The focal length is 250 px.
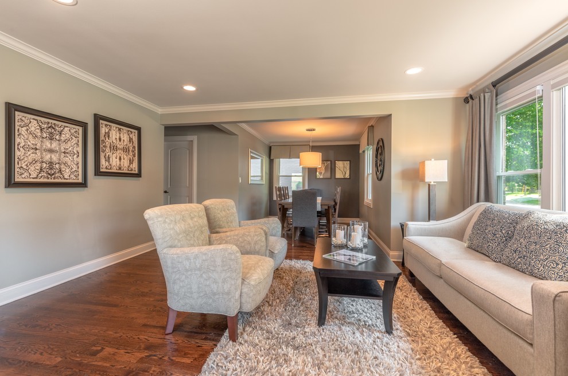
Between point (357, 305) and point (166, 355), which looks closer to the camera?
point (166, 355)

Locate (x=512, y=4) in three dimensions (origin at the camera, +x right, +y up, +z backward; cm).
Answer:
(158, 126, -171)

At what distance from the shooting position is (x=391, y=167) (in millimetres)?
3508

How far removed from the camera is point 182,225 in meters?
1.83

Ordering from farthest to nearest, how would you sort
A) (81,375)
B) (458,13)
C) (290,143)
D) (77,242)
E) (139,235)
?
(290,143), (139,235), (77,242), (458,13), (81,375)

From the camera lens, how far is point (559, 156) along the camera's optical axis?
2.10m

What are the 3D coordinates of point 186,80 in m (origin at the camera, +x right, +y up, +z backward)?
(-1.18, 1.30, -3.01)

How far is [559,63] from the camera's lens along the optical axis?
6.72ft

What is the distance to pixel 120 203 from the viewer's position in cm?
340

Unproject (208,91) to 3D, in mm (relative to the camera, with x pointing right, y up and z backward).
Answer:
(-1025, 1306, -3377)

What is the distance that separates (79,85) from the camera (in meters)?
2.84

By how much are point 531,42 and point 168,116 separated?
177 inches

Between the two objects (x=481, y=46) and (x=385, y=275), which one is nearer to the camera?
(x=385, y=275)

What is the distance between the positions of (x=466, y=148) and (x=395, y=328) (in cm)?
254

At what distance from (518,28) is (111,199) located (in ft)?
14.9

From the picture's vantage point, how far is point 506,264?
5.74 feet

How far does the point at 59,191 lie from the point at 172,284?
2.01m

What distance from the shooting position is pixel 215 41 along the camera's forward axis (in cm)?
219

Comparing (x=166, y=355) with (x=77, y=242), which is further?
(x=77, y=242)

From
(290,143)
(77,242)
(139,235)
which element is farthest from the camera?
(290,143)

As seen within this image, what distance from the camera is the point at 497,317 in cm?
129

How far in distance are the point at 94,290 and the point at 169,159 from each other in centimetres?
357

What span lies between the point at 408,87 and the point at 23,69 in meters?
4.11
